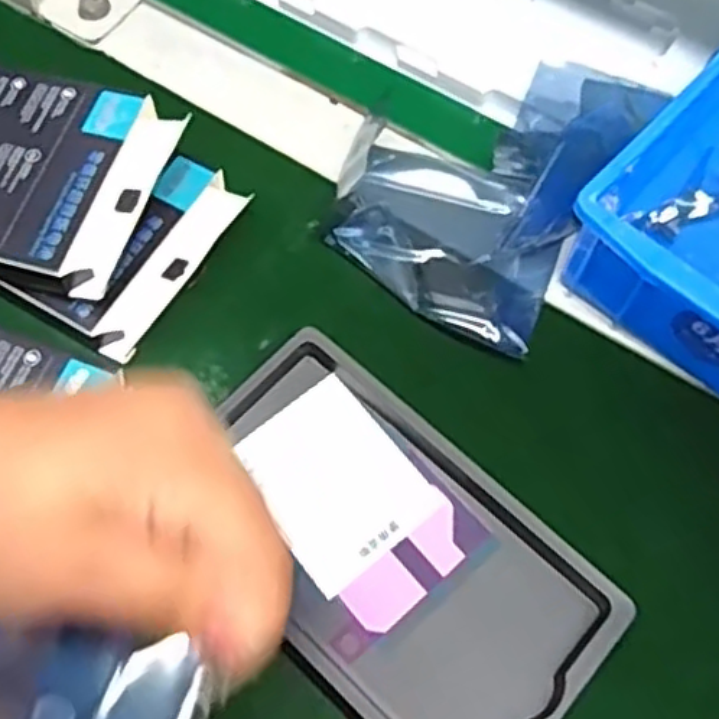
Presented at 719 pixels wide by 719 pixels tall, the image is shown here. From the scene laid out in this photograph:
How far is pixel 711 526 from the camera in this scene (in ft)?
1.167

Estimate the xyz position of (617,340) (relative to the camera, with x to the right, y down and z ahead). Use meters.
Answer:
(0.111, -0.009, 0.383)

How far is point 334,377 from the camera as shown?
0.355 m

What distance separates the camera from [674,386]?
375 mm

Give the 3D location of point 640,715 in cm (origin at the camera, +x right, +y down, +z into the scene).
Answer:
(10.0, 12.6, 33.0)

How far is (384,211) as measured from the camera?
403 millimetres

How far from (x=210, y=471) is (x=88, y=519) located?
31 mm

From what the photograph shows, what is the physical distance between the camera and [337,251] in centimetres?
39.2

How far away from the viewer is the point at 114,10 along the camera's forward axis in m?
0.444

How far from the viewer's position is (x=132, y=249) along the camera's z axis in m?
0.363

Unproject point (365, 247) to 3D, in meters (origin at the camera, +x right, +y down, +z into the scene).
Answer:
(0.003, -0.051, 0.391)

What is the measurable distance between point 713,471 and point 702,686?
0.266ft

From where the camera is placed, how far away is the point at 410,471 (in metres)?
0.342

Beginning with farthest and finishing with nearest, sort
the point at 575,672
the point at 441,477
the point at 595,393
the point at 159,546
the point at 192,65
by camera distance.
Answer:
the point at 192,65, the point at 595,393, the point at 441,477, the point at 575,672, the point at 159,546

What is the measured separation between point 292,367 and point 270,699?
0.397 feet

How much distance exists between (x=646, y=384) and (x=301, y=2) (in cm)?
25.8

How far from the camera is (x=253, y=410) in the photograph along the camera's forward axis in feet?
1.139

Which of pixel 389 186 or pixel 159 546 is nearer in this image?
pixel 159 546

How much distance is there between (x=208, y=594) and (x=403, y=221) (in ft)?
0.741

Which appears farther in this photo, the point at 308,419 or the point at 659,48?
the point at 659,48

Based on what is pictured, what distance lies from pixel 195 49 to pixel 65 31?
0.233ft

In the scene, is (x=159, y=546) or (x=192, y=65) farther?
(x=192, y=65)

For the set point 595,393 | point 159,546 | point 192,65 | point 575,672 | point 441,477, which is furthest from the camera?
point 192,65
